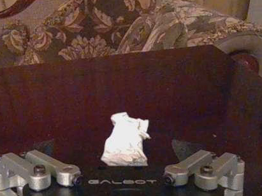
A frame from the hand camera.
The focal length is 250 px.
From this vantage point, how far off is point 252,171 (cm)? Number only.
23.6

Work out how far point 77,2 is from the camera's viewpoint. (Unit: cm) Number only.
126.7

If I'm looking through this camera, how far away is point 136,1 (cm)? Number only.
129.0

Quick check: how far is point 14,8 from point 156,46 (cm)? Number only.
105.8

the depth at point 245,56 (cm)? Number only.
90.8

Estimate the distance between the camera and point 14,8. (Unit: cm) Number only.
144.1

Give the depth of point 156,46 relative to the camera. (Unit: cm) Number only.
86.8

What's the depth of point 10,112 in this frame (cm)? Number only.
31.6

